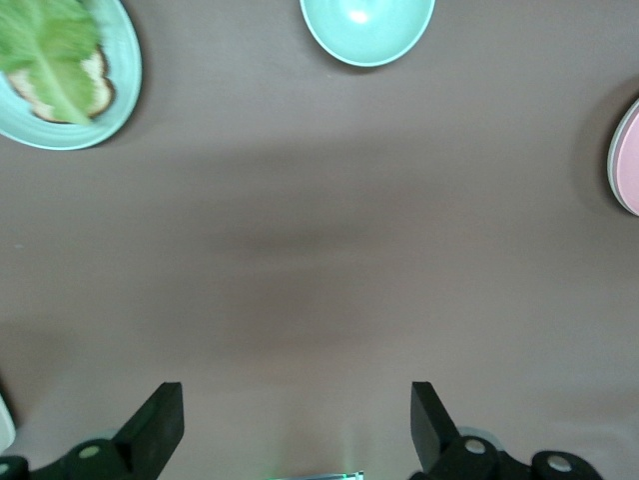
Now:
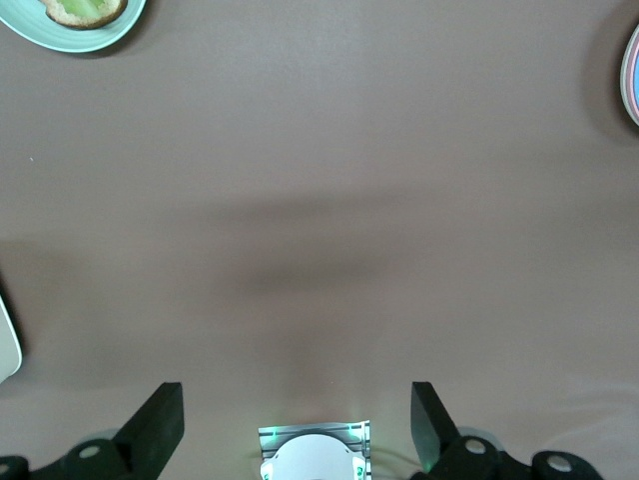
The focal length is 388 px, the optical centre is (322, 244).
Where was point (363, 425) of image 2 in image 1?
[357, 474]
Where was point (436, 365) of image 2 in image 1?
hidden
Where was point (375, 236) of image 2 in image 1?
[369, 308]
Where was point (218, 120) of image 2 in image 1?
[212, 206]
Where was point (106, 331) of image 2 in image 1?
[102, 401]
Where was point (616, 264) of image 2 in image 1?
[599, 325]
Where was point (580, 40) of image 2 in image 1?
[569, 126]
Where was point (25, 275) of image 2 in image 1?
[17, 353]
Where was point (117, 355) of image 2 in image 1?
[114, 422]
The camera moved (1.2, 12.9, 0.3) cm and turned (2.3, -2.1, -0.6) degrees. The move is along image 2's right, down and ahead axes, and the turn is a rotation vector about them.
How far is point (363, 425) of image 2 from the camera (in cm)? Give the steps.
Same point in image 1: (357, 474)
Lens distortion: small
Without the rotation = (357, 474) rotated by (-2.3, 2.1, 0.6) degrees = (370, 497)
Parallax in y = 497 − 425 = 72 px
Pixels from centre = 497 − 244 = 253 px
Depth = (focal length × move down − pixels from centre × move ahead) ÷ parallax = (388 × 12.9 − 253 × 0.3) ÷ 72 = (5005.2 − 75.9) ÷ 72 = 4929.3 ÷ 72 = 68.5 cm
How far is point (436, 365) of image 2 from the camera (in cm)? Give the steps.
Same point in image 1: hidden, so can't triangulate
Estimated depth ≈ 64.3 cm
